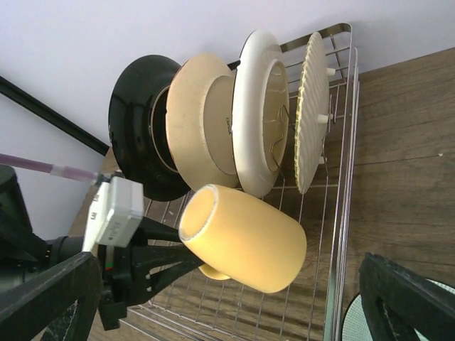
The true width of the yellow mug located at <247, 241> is 8 cm.
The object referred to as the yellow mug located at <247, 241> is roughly 12 cm long.
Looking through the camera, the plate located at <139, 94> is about 36 cm away.
